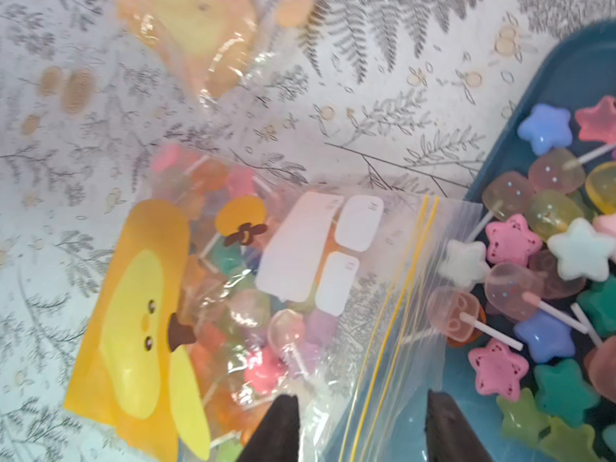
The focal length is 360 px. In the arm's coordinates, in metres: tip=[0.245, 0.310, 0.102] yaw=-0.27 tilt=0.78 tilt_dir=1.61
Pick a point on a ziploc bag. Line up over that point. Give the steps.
Ziploc bag: pixel (267, 285)
Spot straight below the gripper: (414, 374)
Error right in the picture ~ -0.069 m
Error up in the picture ~ 0.039 m
Picture right, in the arm's axes = (cos(yaw), sin(yaw)) = (cos(-0.27), sin(-0.27)) = (0.964, -0.267)
Picture up, in the arm's axes = (-sin(yaw), cos(yaw)) = (0.267, 0.964)
Move = error right * picture right + error up * picture up = -0.069 * (0.964, -0.267) + 0.039 * (0.267, 0.964) = (-0.056, 0.056) m
New position = tip + move = (0.245, 0.310) + (-0.056, 0.056) = (0.189, 0.366) m
Length of the move = sqrt((-0.056)**2 + 0.056**2) = 0.079 m
Lined up to begin with (within 0.02 m)? 0.079 >= 0.02, so no
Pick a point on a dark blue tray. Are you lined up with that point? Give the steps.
Dark blue tray: pixel (585, 65)
Spot straight below the gripper: (414, 374)
Error right in the picture ~ 0.092 m
Error up in the picture ~ 0.142 m
Picture right, in the arm's axes = (cos(yaw), sin(yaw)) = (cos(-0.27), sin(-0.27)) = (0.964, -0.267)
Picture up, in the arm's axes = (-sin(yaw), cos(yaw)) = (0.267, 0.964)
Move = error right * picture right + error up * picture up = 0.092 * (0.964, -0.267) + 0.142 * (0.267, 0.964) = (0.127, 0.112) m
New position = tip + move = (0.245, 0.310) + (0.127, 0.112) = (0.372, 0.422) m
Length of the move = sqrt(0.127**2 + 0.112**2) = 0.169 m
Lined up (within 0.02 m)? 0.169 >= 0.02, so no
